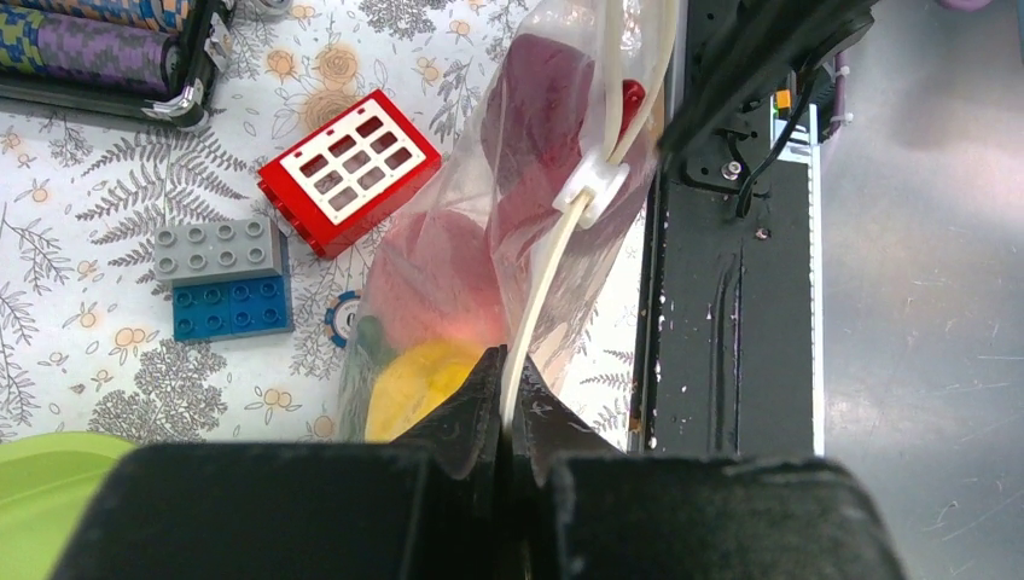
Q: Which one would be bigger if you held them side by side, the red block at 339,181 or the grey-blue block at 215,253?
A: red block
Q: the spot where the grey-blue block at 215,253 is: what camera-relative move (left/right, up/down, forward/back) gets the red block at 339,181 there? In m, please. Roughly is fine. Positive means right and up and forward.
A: -0.06, -0.05, -0.03
